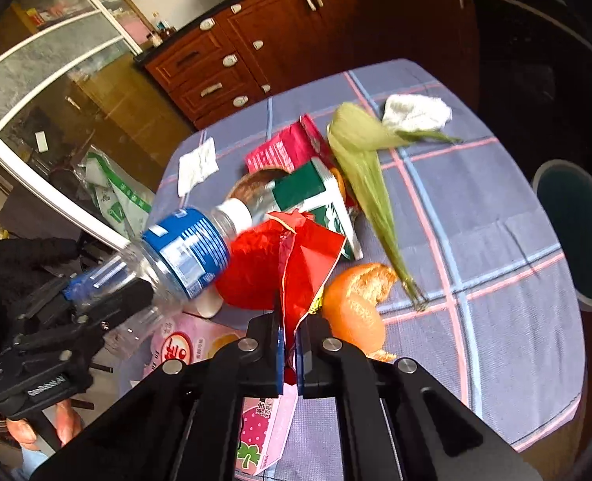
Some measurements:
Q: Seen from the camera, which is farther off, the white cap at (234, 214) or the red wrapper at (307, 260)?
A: The white cap.
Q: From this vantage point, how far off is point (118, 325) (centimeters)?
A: That's 10.4 cm.
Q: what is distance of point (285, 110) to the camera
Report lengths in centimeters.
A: About 40.1 cm from the camera.
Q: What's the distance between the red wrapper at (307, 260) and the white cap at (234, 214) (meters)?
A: It's about 0.103 m.
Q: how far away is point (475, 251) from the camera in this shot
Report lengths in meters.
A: I'd estimate 0.173 m.
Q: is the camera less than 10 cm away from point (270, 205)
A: no
